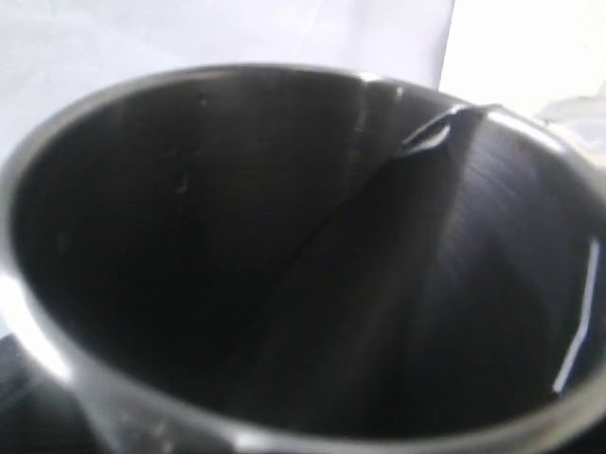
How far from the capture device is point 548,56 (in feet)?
1.266

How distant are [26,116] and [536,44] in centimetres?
42.3

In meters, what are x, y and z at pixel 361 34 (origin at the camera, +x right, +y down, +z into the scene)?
(0.064, -0.182, 0.495)

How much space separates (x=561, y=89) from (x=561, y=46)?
4.1 centimetres

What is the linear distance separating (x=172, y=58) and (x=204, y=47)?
0.032m

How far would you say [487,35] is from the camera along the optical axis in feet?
1.544

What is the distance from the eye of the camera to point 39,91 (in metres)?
0.375

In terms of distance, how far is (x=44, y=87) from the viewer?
0.377 metres

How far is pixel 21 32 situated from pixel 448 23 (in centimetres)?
43.4

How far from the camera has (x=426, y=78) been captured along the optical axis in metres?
0.519

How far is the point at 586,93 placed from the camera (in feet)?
1.113

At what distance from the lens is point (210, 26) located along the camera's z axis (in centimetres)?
43.6

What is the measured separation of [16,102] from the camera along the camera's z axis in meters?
0.367

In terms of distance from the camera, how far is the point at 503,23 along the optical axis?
1.488 ft

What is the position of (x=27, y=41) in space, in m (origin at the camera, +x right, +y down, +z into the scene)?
(-0.219, -0.133, 0.378)

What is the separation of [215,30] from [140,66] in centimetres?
7.9

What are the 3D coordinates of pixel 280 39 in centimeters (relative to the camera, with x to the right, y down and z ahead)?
(-2.0, -16.4, 46.0)

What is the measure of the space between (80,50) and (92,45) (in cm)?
1.0
